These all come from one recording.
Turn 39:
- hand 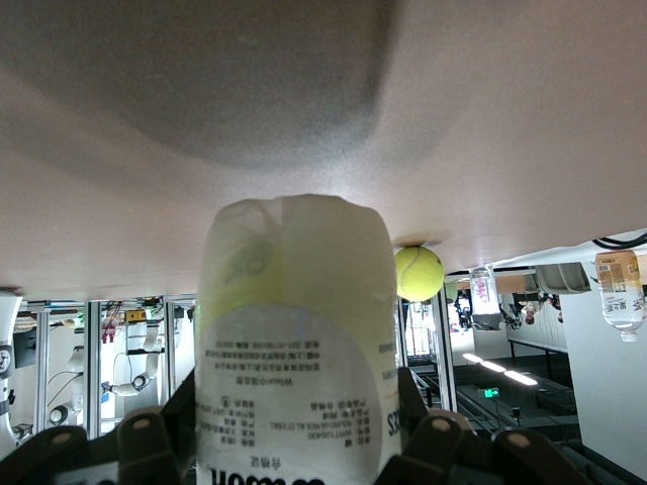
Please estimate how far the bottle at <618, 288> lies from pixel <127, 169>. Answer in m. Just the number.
1.121
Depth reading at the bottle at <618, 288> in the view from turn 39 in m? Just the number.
0.942
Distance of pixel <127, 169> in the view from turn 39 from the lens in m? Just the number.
0.162
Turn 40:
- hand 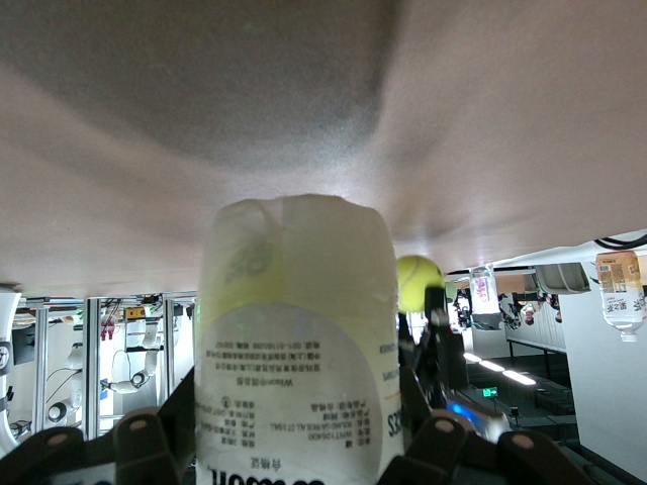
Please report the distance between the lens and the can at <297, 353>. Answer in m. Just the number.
0.109
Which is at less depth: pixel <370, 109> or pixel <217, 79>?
pixel <217, 79>
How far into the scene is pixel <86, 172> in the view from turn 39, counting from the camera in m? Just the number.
0.160
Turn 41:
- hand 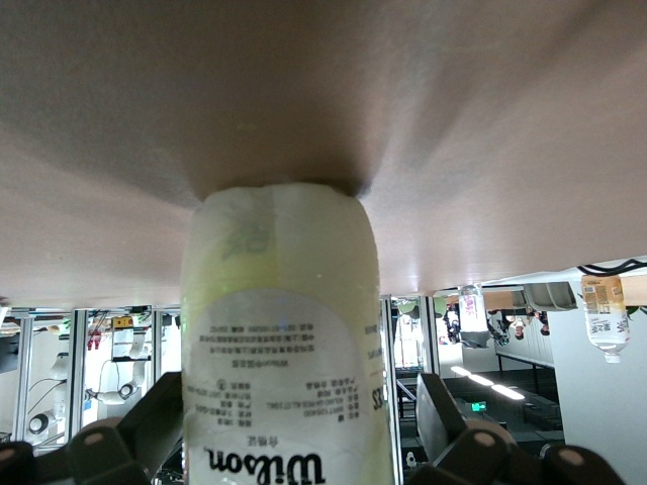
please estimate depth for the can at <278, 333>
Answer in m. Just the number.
0.111
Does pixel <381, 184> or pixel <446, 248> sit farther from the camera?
pixel <446, 248>
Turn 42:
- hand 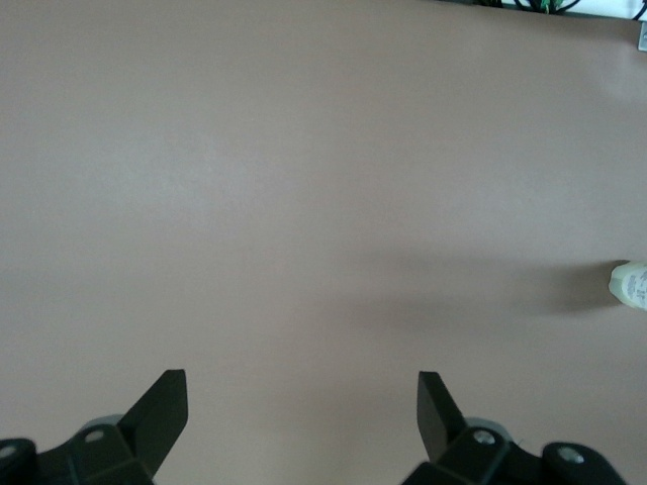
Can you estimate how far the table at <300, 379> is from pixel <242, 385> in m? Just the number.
0.093
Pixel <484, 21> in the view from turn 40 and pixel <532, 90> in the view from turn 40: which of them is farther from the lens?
pixel <532, 90> in the view from turn 40
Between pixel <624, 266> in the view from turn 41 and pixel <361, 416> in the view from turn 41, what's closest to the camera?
pixel <361, 416> in the view from turn 41
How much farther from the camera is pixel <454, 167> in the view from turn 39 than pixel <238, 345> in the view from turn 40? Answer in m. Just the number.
0.078
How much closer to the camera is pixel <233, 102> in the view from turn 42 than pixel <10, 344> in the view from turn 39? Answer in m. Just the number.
0.111
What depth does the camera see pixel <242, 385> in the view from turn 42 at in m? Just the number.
0.626
